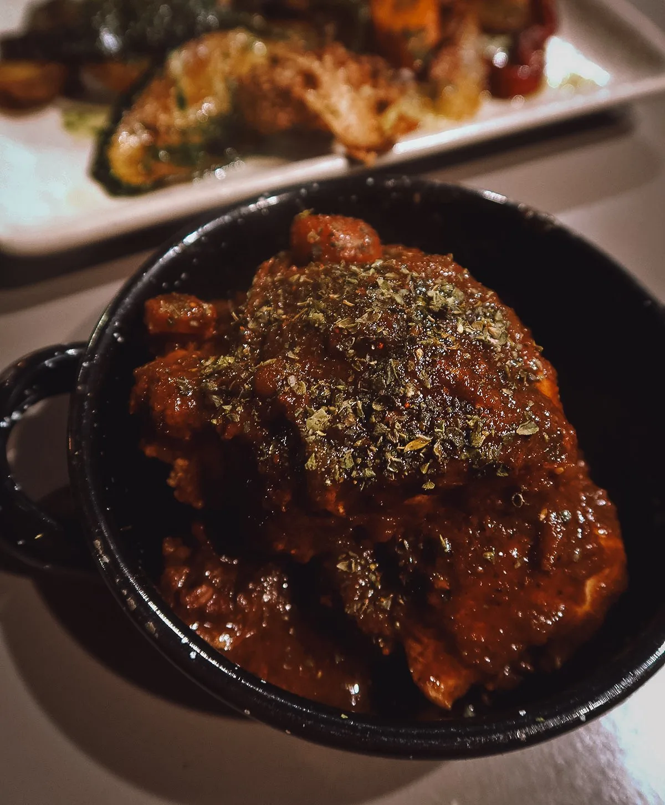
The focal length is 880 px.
Between the sliced vegetable piece located at (178,115) and the spot at pixel (529,546), the one lying at greater depth is the sliced vegetable piece located at (178,115).
The camera depth at the meat in red sauce located at (373,474) is 146 mm.
The distance between the lens and the spot at pixel (192,169) is 245 mm.
From the lens, the spot at pixel (604,531) is about 166 mm away.
The distance from the camera to the spot at pixel (291,130) is 253 mm.
The distance of the meat in red sauce located at (373,474) from the sliced vegetable piece located at (178,115) is about 153 mm.
